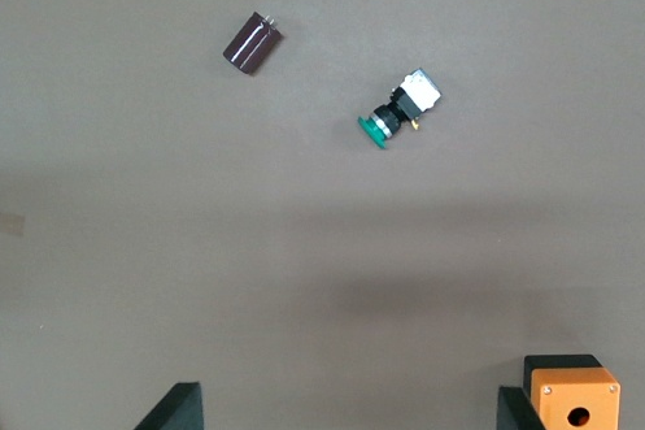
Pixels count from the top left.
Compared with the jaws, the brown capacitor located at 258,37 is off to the left.
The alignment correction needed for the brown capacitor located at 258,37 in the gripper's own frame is 10.5 cm left and 18.7 cm up.
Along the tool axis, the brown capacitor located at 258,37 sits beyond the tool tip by 32.5 cm.
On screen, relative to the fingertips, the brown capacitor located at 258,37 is higher.
